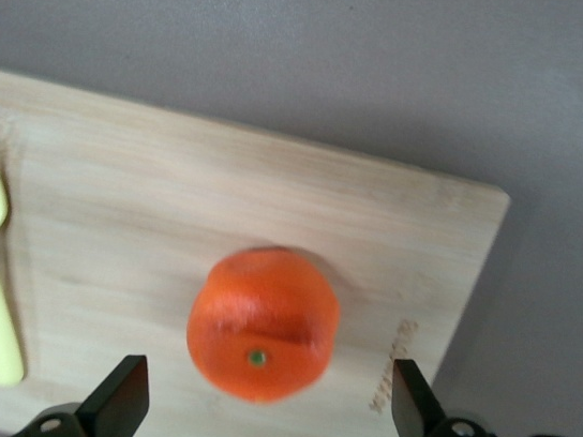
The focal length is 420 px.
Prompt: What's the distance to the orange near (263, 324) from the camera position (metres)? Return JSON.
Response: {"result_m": 0.181}

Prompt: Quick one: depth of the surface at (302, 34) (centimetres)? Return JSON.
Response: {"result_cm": 20.4}

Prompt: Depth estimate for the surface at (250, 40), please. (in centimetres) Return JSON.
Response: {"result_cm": 20.5}

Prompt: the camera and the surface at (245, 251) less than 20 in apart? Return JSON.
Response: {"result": true}

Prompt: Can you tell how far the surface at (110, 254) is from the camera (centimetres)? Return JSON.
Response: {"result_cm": 23.3}

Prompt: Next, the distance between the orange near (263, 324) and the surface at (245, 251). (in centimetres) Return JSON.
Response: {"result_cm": 5.5}

